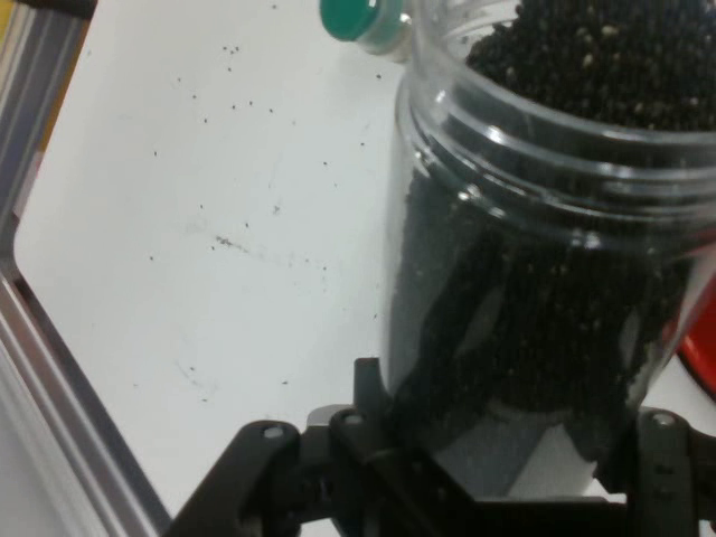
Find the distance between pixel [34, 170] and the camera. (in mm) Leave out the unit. 931
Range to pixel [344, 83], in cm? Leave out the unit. 45.0
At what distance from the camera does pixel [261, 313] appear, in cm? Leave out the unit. 49.7
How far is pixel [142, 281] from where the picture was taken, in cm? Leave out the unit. 58.8
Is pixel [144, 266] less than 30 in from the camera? Yes
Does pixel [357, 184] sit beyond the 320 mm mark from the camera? Yes
